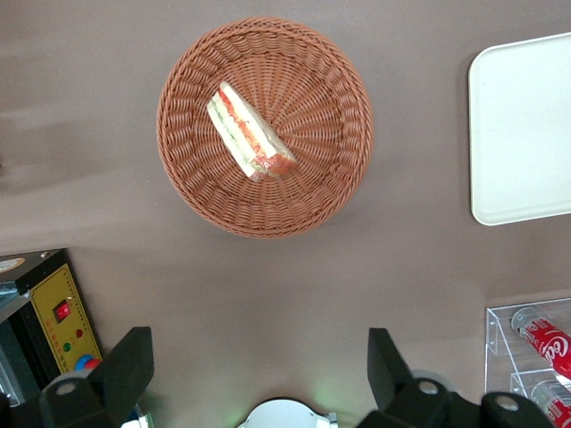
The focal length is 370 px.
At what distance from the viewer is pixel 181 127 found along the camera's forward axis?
1.708 feet

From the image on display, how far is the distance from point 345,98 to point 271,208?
0.19m

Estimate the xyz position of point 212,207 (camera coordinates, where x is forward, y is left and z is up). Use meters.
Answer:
(0.541, 0.107, 0.009)

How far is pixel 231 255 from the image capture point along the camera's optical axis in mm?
611

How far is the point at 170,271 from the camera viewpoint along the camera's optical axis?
24.52 inches

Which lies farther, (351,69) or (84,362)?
(84,362)

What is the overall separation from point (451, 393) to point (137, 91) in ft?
1.82

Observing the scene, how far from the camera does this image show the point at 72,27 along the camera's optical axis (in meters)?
0.51

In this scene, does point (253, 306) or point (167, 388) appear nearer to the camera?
point (253, 306)

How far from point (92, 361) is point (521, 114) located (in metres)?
0.80

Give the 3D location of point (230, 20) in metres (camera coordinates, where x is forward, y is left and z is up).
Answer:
(0.504, 0.075, 0.267)

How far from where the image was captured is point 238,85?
1.686ft

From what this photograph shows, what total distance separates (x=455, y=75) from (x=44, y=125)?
609mm

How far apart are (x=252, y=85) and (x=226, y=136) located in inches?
3.75

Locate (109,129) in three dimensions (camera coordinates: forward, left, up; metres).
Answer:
(0.552, 0.265, 0.127)

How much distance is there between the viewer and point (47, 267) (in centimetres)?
56.2

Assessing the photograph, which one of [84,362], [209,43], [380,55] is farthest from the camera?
[84,362]

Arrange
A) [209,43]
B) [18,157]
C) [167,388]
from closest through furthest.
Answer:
[209,43] → [18,157] → [167,388]

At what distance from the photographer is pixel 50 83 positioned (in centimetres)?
53.3

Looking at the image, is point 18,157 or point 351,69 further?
point 18,157

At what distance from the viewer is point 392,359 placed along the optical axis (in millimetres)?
119

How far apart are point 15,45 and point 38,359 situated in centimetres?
44.6

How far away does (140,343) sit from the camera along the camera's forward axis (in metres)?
0.14
